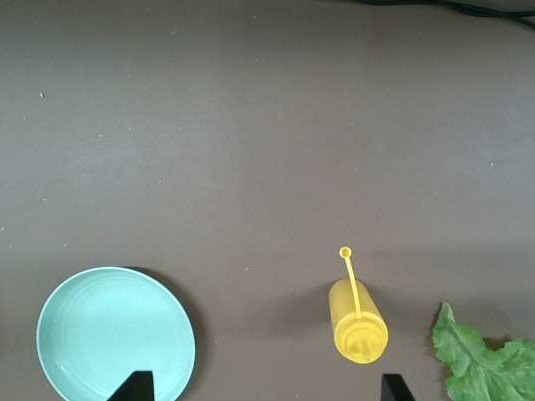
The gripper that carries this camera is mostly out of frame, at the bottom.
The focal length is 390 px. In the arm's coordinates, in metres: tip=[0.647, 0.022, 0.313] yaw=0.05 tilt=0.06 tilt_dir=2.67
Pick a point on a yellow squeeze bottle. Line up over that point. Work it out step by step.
Yellow squeeze bottle: at (359, 327)
Spot straight below the gripper: (297, 267)
Gap right in the image: about 0.058 m
Gap up in the image: about -0.029 m
Image right, in the arm's axes = (cos(yaw), sin(yaw)) = (cos(0.05), sin(0.05)) = (0.999, 0.050)
Image up, in the arm's axes = (-sin(yaw), cos(yaw)) = (-0.050, 0.999)
Move = gap right * image right + gap up * image up = 0.058 * (0.999, 0.050) + (-0.029) * (-0.050, 0.999) = (0.059, -0.026) m
New position = tip + move = (0.647, 0.022) + (0.059, -0.026) = (0.706, -0.004) m
Length of the move = sqrt(0.059^2 + (-0.026)^2) = 0.064 m
Lined up before moving (within 0.02 m)? 0.064 >= 0.02, so no
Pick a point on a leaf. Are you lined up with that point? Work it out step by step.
Leaf: at (492, 384)
Spot straight below the gripper: (297, 267)
Gap right in the image: about 0.239 m
Gap up in the image: about -0.145 m
Image right, in the arm's axes = (cos(yaw), sin(yaw)) = (cos(0.05), sin(0.05)) = (0.999, 0.050)
Image up, in the arm's axes = (-sin(yaw), cos(yaw)) = (-0.050, 0.999)
Move = gap right * image right + gap up * image up = 0.239 * (0.999, 0.050) + (-0.145) * (-0.050, 0.999) = (0.246, -0.133) m
New position = tip + move = (0.647, 0.022) + (0.246, -0.133) = (0.893, -0.111) m
Length of the move = sqrt(0.246^2 + (-0.133)^2) = 0.280 m
Lined up (within 0.02 m)? 0.280 >= 0.02, so no
